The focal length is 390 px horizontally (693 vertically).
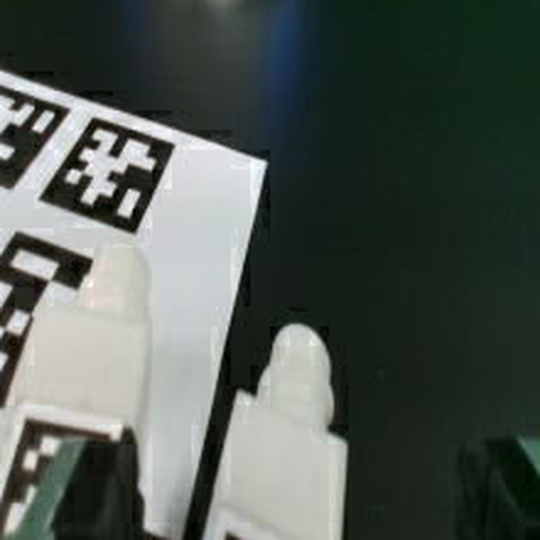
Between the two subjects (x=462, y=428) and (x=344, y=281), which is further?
(x=344, y=281)

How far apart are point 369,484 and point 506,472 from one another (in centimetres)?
6.4

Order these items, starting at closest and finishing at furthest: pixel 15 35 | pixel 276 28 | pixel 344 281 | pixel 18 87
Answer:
1. pixel 344 281
2. pixel 18 87
3. pixel 15 35
4. pixel 276 28

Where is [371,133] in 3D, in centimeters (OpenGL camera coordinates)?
(6.3, 4.8, -24.0)

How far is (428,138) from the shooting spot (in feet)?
0.802

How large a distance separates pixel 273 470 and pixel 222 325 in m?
0.066

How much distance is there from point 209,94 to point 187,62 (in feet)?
0.094

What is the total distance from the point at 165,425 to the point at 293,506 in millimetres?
58

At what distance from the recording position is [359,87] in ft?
0.878

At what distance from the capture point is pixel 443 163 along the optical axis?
232 millimetres

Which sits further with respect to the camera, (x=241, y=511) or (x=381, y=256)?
(x=381, y=256)

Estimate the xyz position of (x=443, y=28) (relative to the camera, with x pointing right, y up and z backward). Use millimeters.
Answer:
(151, 119, -338)

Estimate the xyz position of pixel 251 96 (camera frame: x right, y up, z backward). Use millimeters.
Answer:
(-12, 62, -245)

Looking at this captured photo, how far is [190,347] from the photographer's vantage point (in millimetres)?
149

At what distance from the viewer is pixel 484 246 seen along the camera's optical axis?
0.198 m

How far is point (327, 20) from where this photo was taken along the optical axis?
12.57 inches

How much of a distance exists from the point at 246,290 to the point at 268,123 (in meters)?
0.087

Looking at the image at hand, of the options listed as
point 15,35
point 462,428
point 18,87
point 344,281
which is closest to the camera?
point 462,428

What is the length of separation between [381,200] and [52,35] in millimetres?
217

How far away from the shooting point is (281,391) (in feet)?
0.365

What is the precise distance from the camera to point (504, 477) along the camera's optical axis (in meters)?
0.070

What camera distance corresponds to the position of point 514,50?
1.088 feet

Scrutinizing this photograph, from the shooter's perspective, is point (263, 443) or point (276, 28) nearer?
point (263, 443)
